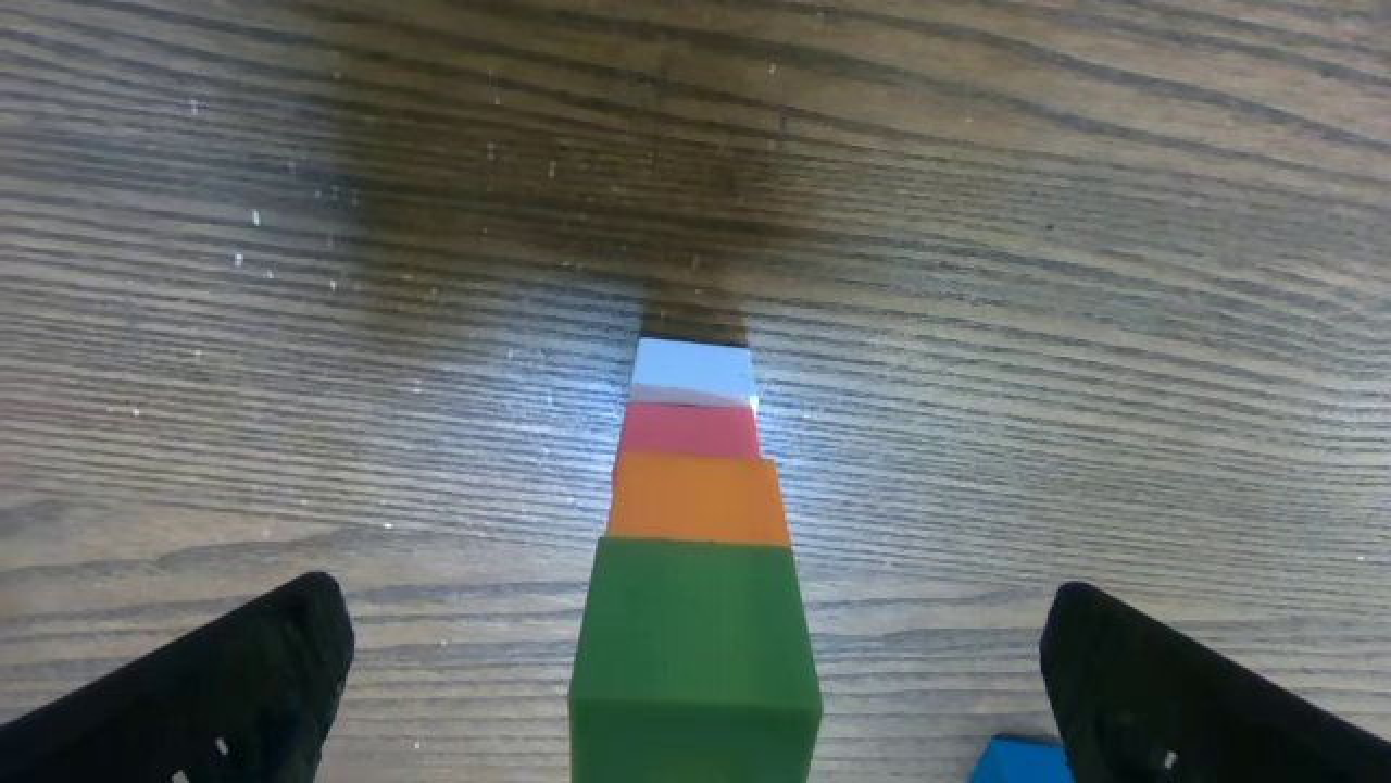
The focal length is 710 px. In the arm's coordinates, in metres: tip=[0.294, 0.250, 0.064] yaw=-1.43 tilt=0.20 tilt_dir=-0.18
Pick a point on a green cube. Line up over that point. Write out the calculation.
Green cube: pixel (692, 686)
Spot straight below the gripper: (699, 609)
Gap right in the image ≈ -0.001 m
Gap up in the image ≈ 0.006 m (measured in the arm's xy plane; from this camera angle, the point appears below the landing spot)
Image right, in the arm's axes = (cos(yaw), sin(yaw)) = (cos(-1.43), sin(-1.43)) = (0.140, -0.990)
Image up, in the arm's axes = (-sin(yaw), cos(yaw)) = (0.990, 0.140)
Move = gap right * image right + gap up * image up = -0.001 * (0.140, -0.990) + 0.006 * (0.990, 0.140) = (0.006, 0.002) m
Goal = tip + move = (0.294, 0.250) + (0.006, 0.002) = (0.300, 0.252) m
Length of the move = sqrt(0.006^2 + 0.002^2) = 0.006 m
Lined up before moving (within 0.02 m)? 0.006 < 0.02, so yes
